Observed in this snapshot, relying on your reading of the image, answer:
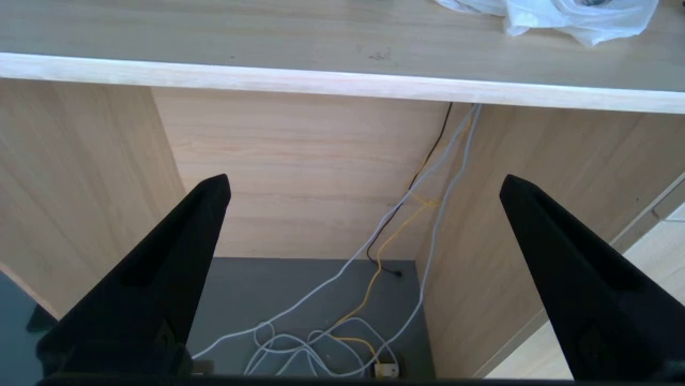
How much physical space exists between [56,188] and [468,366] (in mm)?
929

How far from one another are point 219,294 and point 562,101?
3.736ft

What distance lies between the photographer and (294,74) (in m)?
0.27

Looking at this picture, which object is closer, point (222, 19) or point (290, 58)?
point (290, 58)

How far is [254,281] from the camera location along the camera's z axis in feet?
4.00

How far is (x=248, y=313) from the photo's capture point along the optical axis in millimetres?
1150

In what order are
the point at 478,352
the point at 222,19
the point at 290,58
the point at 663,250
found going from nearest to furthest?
the point at 290,58, the point at 222,19, the point at 663,250, the point at 478,352

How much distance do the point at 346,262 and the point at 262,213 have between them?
36.1cm

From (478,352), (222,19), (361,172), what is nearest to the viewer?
(222,19)

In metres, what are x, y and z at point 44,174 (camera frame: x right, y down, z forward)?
(-0.445, -0.043, 0.528)

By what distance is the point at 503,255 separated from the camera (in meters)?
0.72

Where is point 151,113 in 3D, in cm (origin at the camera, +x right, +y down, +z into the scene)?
(-44.2, -21.0, 82.4)

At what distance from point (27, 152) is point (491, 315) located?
0.88 m

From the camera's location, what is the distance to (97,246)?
0.68m

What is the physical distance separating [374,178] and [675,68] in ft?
2.43

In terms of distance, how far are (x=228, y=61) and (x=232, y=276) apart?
1062 millimetres

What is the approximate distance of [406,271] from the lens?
1268 millimetres

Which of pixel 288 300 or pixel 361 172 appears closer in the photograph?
pixel 361 172

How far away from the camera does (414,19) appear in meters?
0.34

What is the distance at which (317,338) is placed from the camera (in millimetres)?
1115

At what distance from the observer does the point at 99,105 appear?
63.9 cm

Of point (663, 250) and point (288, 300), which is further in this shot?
point (288, 300)

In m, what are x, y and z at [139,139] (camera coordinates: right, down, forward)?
(-0.443, -0.138, 0.777)
